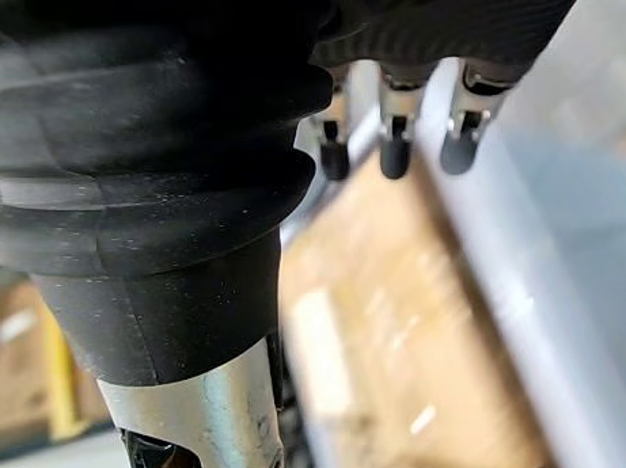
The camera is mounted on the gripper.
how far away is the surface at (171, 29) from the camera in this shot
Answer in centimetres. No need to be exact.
approx. 5 centimetres

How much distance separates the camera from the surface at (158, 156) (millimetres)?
approx. 53 millimetres

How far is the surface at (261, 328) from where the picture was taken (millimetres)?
approx. 78 millimetres

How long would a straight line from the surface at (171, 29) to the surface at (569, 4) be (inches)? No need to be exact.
approx. 3 inches

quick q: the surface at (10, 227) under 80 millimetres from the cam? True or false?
true

